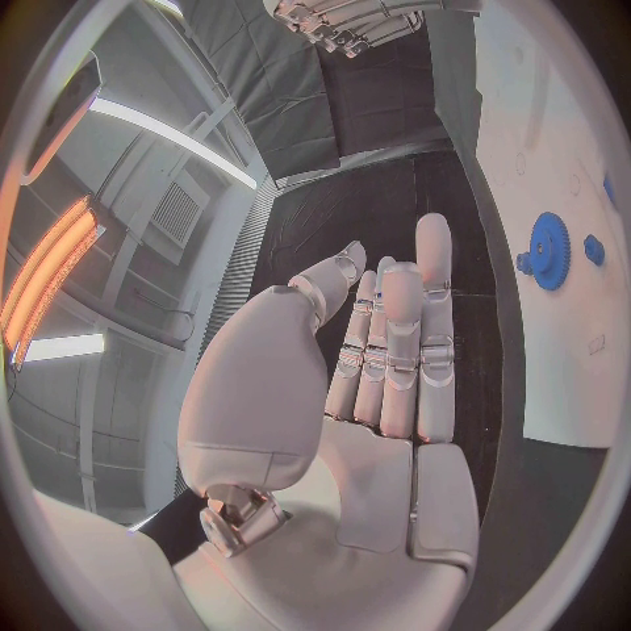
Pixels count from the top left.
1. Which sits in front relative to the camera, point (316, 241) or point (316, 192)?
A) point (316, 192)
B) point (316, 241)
B)
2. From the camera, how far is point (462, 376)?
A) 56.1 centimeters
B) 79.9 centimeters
A)
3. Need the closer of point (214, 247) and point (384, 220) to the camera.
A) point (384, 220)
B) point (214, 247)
A)
